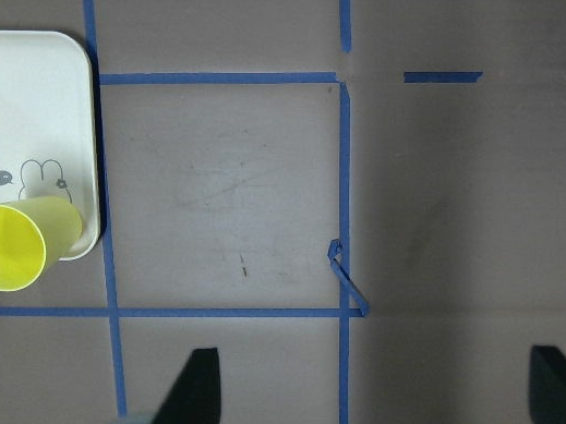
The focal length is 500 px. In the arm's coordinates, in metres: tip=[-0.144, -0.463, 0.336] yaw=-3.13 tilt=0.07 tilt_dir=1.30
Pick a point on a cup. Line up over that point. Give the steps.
Cup: pixel (16, 240)
Spot straight below the gripper: (357, 171)
Gap right in the image ~ -0.323 m
Gap up in the image ~ -0.056 m
Image right, in the arm's axes = (cos(yaw), sin(yaw)) = (cos(-3.13), sin(-3.13)) = (-1.000, -0.012)
Image up, in the arm's axes = (-sin(yaw), cos(yaw)) = (0.012, -1.000)
Move = gap right * image right + gap up * image up = -0.323 * (-1.000, -0.012) + (-0.056) * (0.012, -1.000) = (0.322, 0.060) m
Target = tip + move = (-0.144, -0.463) + (0.322, 0.060) = (0.178, -0.403) m
Distance to move = sqrt(0.322**2 + 0.060**2) = 0.328 m
Lined up before the move (within 0.02 m)? 0.328 >= 0.02, so no
